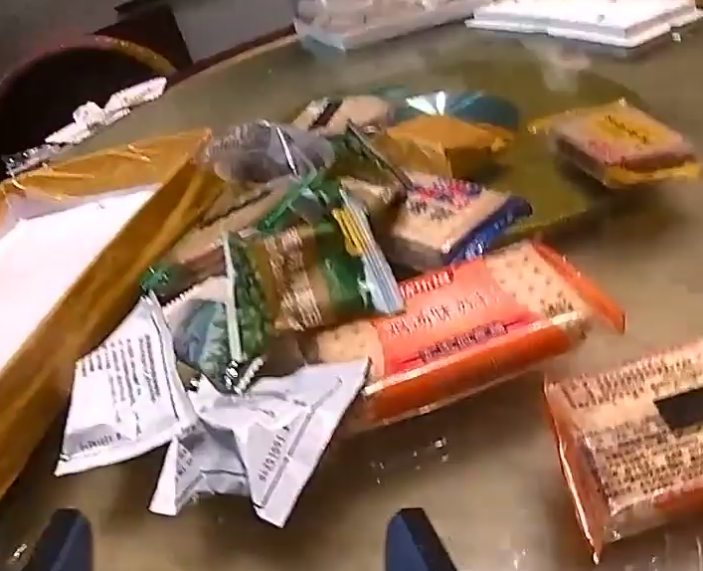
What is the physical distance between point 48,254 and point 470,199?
0.31 m

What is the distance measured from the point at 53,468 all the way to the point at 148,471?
62mm

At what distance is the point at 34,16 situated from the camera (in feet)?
5.11

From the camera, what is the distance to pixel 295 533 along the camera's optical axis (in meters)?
0.23

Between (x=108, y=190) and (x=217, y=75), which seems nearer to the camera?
(x=108, y=190)

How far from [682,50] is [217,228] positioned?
21.74 inches

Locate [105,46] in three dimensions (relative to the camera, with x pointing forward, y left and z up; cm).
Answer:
(160.2, 68.3, 72.7)

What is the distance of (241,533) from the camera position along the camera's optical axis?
0.763 feet

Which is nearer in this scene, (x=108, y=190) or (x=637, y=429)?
(x=637, y=429)

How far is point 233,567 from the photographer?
220 mm

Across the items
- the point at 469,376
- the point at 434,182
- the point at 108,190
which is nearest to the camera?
the point at 469,376

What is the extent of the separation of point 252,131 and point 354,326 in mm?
189

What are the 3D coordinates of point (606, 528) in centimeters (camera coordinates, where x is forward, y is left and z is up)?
(15.7, -7.7, -6.6)

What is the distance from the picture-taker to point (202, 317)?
0.27m

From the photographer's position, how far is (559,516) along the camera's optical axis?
0.683ft

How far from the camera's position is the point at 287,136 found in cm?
37.2

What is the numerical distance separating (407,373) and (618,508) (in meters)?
0.09

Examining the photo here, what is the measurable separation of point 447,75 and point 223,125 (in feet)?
0.81

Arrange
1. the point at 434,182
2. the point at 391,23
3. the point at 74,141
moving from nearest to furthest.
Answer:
1. the point at 434,182
2. the point at 391,23
3. the point at 74,141

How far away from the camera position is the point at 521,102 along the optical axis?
0.47 metres

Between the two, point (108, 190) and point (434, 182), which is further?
point (108, 190)

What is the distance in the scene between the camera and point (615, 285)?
11.98 inches

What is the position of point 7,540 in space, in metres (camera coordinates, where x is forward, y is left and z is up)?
(0.249, 0.168, -0.125)
